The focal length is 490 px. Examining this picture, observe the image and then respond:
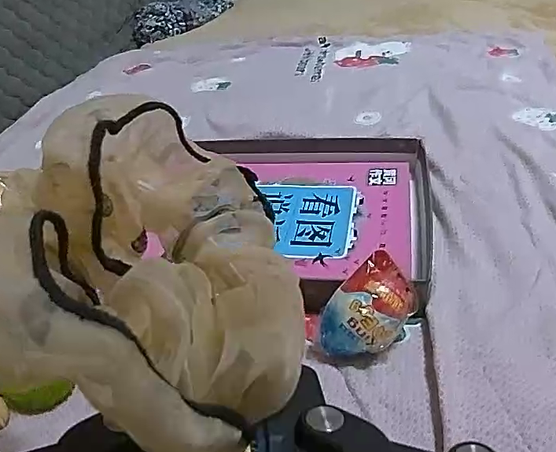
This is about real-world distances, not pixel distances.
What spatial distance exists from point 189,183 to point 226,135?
541 mm

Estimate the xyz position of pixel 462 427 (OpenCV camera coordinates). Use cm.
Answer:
(11.3, 12.1, 25.7)

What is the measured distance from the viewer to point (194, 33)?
126.0 centimetres

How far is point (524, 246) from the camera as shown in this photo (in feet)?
1.28

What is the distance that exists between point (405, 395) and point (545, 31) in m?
1.01

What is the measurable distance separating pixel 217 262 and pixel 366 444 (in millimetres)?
41

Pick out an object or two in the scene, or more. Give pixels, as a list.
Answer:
- beige scrunchie [152, 280]

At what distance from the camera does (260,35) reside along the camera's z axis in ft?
3.66

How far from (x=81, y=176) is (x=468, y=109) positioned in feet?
1.99

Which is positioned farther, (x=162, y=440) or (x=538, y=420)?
(x=538, y=420)

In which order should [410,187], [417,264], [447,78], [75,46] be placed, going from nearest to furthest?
[417,264] → [410,187] → [447,78] → [75,46]

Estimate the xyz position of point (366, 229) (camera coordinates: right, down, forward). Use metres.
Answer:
(0.082, 0.004, 0.445)

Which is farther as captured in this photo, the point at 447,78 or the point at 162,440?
the point at 447,78

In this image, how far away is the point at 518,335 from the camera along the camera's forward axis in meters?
0.31

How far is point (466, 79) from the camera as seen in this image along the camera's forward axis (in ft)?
2.25

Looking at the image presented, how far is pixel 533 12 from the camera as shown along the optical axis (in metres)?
1.11

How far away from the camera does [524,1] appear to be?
121.7 centimetres

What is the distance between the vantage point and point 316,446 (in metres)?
0.08
